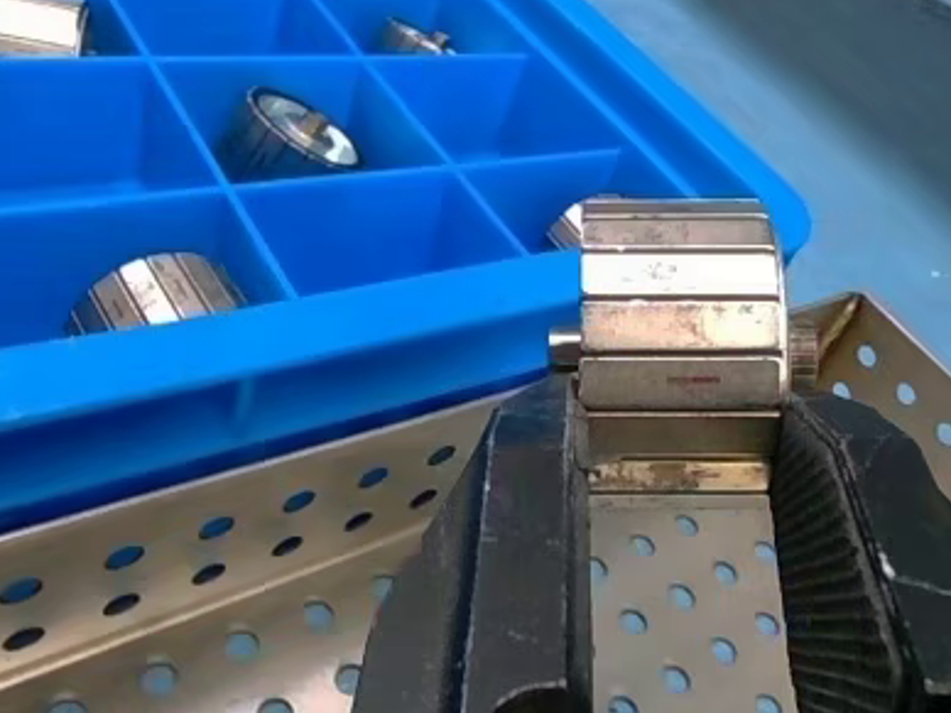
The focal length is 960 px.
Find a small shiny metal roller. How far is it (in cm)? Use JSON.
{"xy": [172, 285], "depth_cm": 17.5}
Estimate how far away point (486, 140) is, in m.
0.284
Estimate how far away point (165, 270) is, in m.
0.176
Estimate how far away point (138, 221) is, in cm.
18.5
